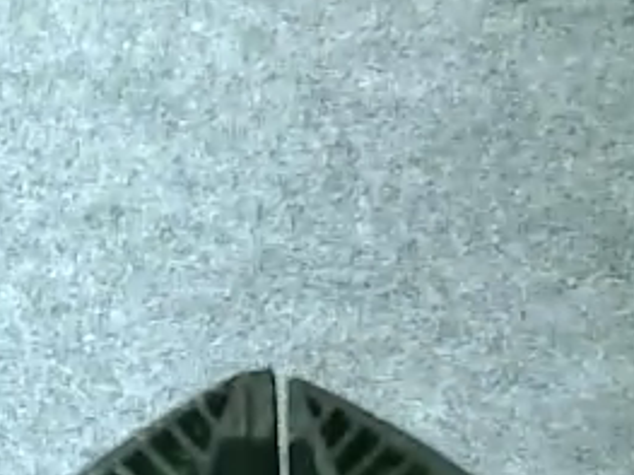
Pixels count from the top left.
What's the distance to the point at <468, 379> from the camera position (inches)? 12.3 in
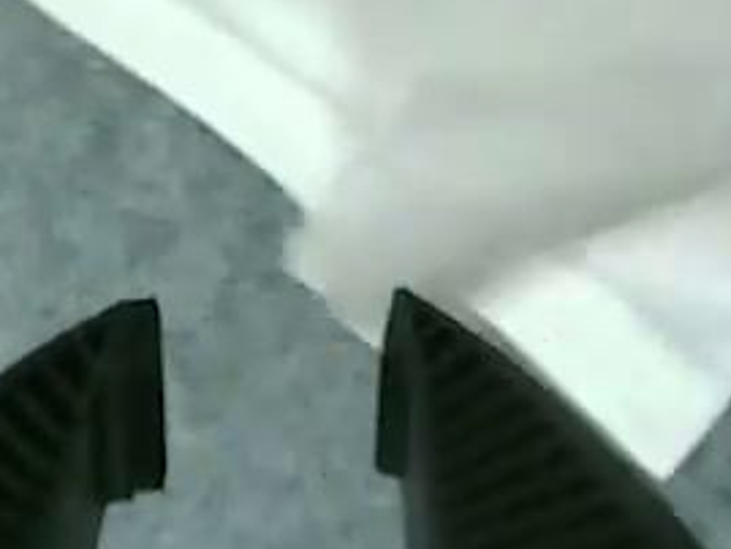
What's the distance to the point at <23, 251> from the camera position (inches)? 9.2 in
